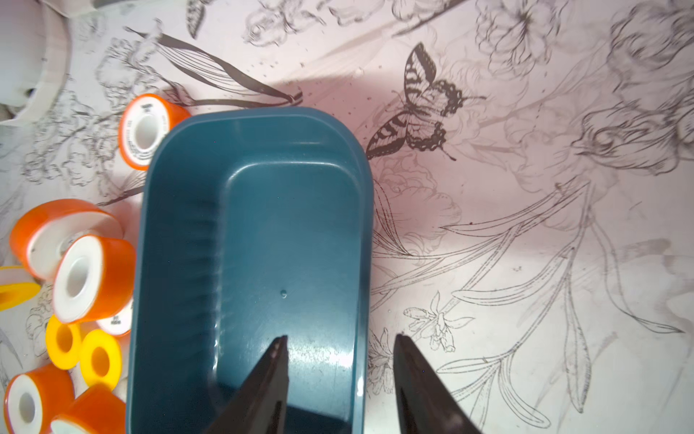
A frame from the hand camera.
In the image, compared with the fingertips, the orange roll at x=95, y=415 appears lower.
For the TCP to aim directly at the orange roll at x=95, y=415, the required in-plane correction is 8.8 inches left and 6.4 inches down.
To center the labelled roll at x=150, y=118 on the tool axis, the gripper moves 7.4 inches left and 2.3 inches up.
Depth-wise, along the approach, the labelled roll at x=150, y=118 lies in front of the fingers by 7.4 inches.
